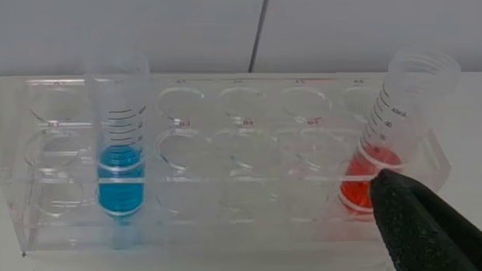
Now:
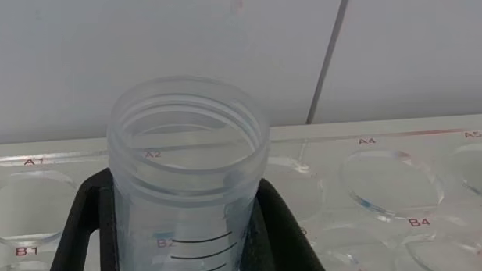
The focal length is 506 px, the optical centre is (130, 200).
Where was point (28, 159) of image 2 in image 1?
[56, 82]
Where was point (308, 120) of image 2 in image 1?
[249, 70]
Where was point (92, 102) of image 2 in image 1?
[101, 50]
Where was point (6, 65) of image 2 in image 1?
[47, 23]
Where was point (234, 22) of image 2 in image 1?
[195, 2]
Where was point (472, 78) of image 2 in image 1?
[366, 47]
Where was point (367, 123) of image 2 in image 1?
[289, 75]
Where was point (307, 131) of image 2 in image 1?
[246, 78]
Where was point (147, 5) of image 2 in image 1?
out of view
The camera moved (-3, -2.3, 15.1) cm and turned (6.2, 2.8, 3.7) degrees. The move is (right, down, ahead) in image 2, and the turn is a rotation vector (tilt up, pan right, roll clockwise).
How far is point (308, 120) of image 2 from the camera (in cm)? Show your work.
In image 1: (249, 70)
Lens distortion: small
Corrected for the turn = (249, 70) rotated by (-6.2, -2.8, -3.7) degrees = (214, 122)
Parallax in x = 214 - 308 = -94 px
Pixels from centre = 214 - 130 = 84 px
Depth = (focal length × move right - pixels from centre × move ahead) / parallax = (506 × (-3) - 84 × 15.1) / (-94) = (-1518 - 1268.4) / (-94) = -2786.4 / (-94) = 29.6 cm
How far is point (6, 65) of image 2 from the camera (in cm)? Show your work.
In image 1: (47, 23)
Lens distortion: small
Corrected for the turn = (47, 23) rotated by (-6.2, -2.8, -3.7) degrees = (15, 87)
Parallax in y = 87 - 65 = 22 px
Pixels from centre = 87 - 200 = -113 px
Depth = (focal length × move down - pixels from centre × move ahead) / parallax = (506 × (-2.3) - (-113) × 15.1) / 22 = (-1163.8 - (-1706.3)) / 22 = 542.5 / 22 = 24.7 cm
